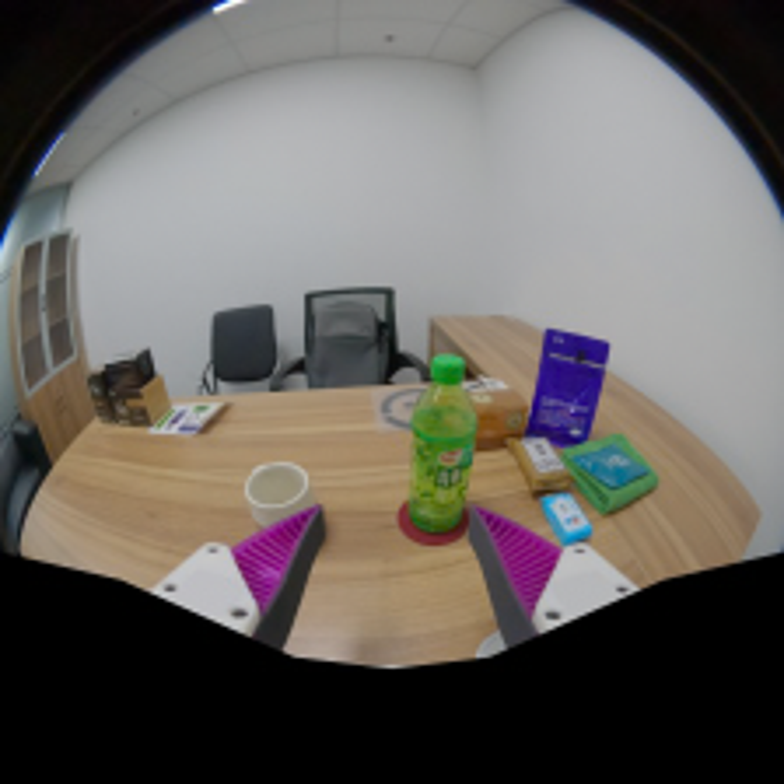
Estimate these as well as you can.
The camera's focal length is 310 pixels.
[INFO] gripper opening for the green plastic bottle at pixel column 442, row 446 (centimeters): 5.8
[INFO] dist the wooden table at pixel column 351, row 474 to the green plastic bottle at pixel column 442, row 446 (centimeters): 20.1
[INFO] est. distance the red coaster at pixel column 428, row 537 to the purple book at pixel column 575, row 376 (centimeters): 34.5
[INFO] 3D distance between the white cup at pixel column 274, row 491 and the teal box at pixel column 610, row 474 (centimeters): 45.7
[INFO] front-most of the white cup at pixel column 274, row 491, the wooden table at pixel column 351, row 474: white cup
